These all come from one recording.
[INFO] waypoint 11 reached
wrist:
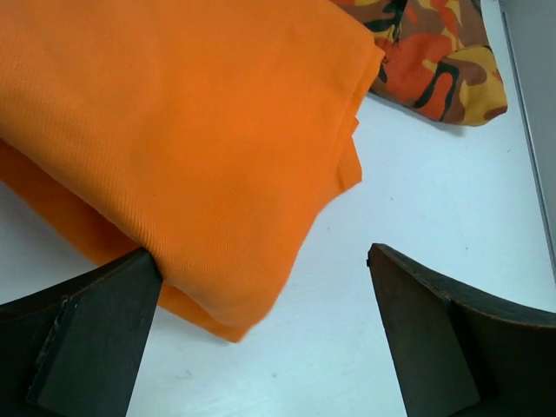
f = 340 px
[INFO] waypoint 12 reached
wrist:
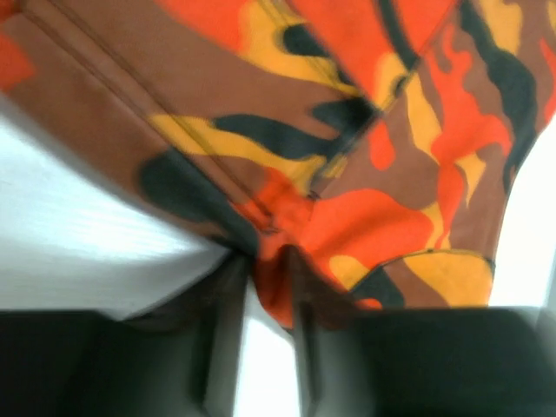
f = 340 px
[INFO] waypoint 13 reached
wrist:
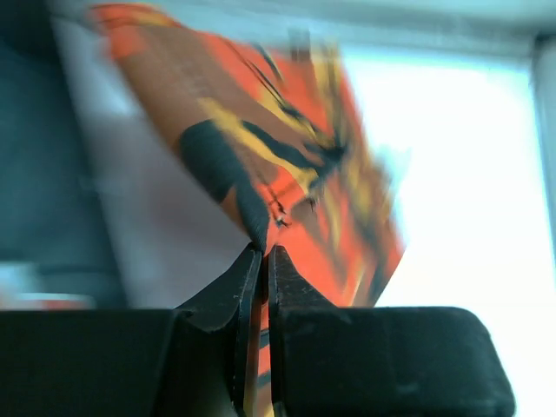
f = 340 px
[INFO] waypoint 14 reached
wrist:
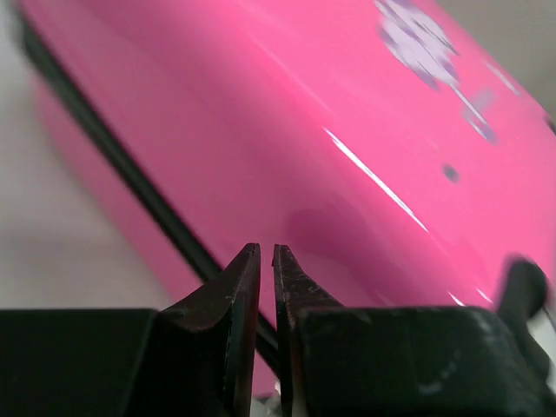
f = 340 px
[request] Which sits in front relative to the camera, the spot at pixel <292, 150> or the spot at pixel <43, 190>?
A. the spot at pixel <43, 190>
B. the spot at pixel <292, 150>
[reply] B. the spot at pixel <292, 150>
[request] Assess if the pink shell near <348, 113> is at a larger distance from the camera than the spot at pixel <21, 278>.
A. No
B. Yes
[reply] A. No
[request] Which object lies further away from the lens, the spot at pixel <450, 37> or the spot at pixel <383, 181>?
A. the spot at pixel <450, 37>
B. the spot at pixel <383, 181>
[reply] A. the spot at pixel <450, 37>
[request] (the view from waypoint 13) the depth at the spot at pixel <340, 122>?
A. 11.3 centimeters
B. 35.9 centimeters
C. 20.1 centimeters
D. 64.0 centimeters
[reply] B. 35.9 centimeters
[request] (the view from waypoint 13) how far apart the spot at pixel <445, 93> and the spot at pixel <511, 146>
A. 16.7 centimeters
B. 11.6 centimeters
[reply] A. 16.7 centimeters
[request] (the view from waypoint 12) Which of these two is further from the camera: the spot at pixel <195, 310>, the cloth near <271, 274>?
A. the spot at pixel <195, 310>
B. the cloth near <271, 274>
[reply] B. the cloth near <271, 274>
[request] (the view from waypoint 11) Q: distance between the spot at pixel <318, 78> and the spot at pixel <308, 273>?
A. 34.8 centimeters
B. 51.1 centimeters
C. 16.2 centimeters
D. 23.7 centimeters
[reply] C. 16.2 centimeters
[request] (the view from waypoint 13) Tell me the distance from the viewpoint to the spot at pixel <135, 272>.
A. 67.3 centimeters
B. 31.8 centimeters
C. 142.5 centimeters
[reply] B. 31.8 centimeters
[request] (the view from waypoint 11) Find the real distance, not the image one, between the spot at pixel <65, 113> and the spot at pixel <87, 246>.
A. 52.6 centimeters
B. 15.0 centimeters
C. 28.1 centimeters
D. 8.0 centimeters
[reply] D. 8.0 centimeters
